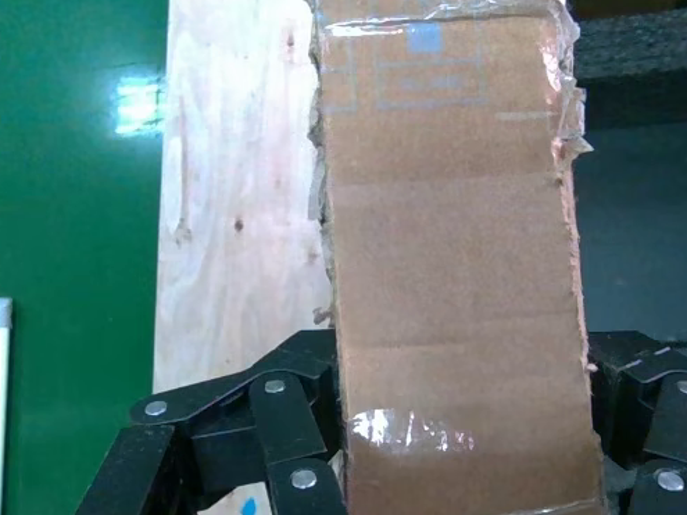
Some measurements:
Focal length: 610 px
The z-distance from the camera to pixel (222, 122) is 38 inches.
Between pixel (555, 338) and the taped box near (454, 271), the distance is 1 inch.
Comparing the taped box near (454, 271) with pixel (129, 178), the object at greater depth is pixel (129, 178).
